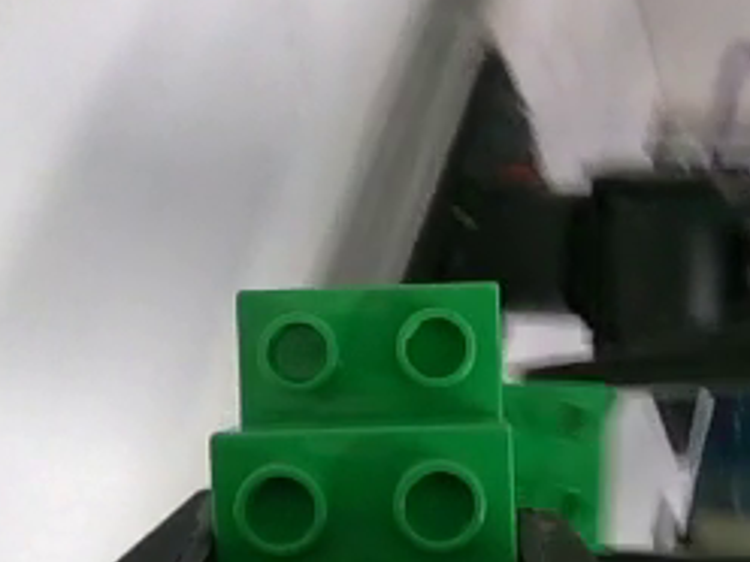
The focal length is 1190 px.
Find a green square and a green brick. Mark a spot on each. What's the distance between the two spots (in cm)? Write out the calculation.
Green square: pixel (367, 539), depth ≈ 12.7 cm
Green brick: pixel (388, 355), depth ≈ 14.1 cm
Gap in the image plane ≈ 2.0 cm
Depth gap = 14.1 - 12.7 = 1.4 cm
Distance = √(gap in the image plane² + depth gap²) = √(2.0² + 1.4²) = 2.4 cm
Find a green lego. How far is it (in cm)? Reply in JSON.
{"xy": [554, 418], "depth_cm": 20.9}
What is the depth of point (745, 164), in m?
0.893
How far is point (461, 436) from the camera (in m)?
0.128
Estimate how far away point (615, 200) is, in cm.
49.5
